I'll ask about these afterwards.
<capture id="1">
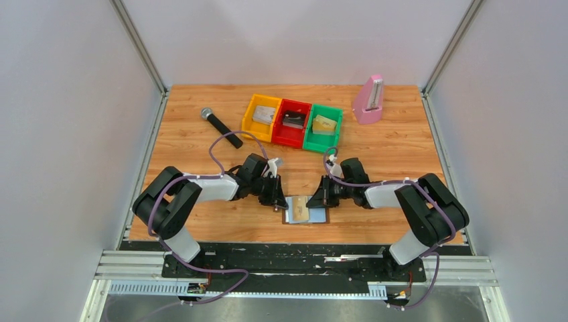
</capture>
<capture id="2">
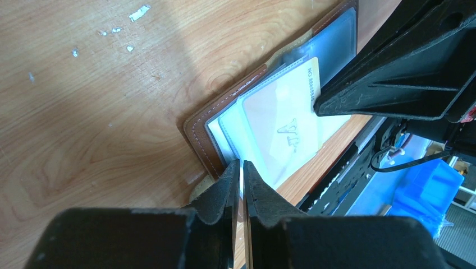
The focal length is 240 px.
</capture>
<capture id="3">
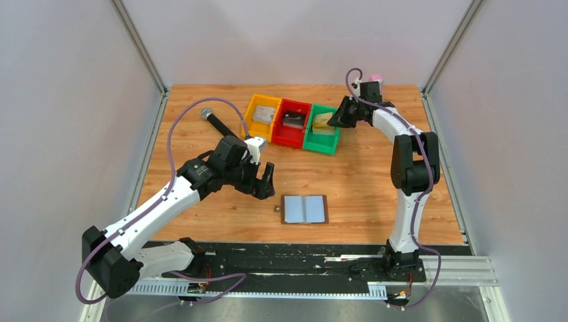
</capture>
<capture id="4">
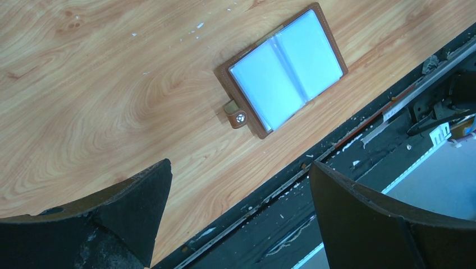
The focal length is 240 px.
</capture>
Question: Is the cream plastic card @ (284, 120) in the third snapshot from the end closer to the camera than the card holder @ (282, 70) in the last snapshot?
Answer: Yes.

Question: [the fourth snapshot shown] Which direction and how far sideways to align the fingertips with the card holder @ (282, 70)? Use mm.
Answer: Right: 49 mm.

